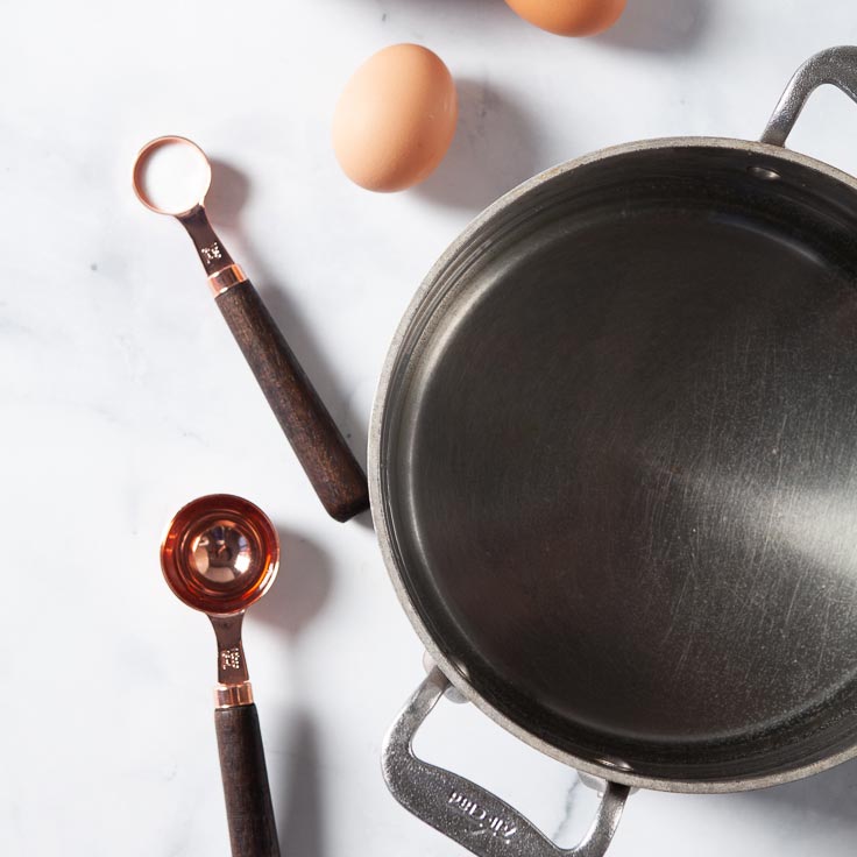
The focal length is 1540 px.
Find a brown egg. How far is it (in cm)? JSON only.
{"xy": [395, 118], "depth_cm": 56.8}
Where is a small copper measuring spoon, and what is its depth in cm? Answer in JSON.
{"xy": [253, 325], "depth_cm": 58.8}
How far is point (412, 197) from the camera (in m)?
0.609
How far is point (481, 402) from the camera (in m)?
0.606
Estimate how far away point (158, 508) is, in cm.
61.6
